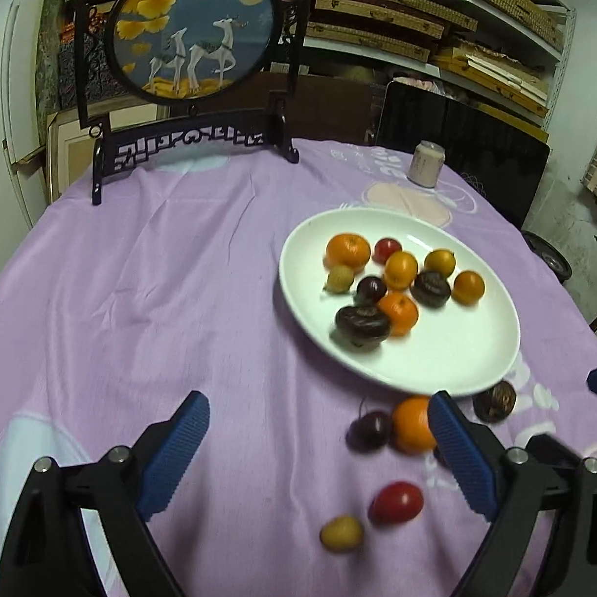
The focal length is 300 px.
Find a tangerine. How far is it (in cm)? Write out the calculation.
Position in the image: (397, 306)
Endpoints: (390, 291), (408, 331)
Apparent size = √((408 − 390)² + (331 − 291)²) = 44 px
Physical size ≈ 3.9 cm
Distance from the camera = focal length × physical size / apparent size = 300 × 3.9 / 44 = 26.6 cm
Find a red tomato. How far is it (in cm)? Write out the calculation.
Position in the image: (386, 246)
Endpoints: (373, 259), (396, 240)
Apparent size = √((396 − 373)² + (259 − 240)²) = 30 px
Physical size ≈ 3.4 cm
Distance from the camera = focal length × physical size / apparent size = 300 × 3.4 / 30 = 34.0 cm
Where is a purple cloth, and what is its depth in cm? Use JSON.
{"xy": [147, 297], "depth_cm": 24.8}
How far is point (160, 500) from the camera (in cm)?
6.5
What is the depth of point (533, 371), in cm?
26.4
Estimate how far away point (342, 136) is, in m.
1.11
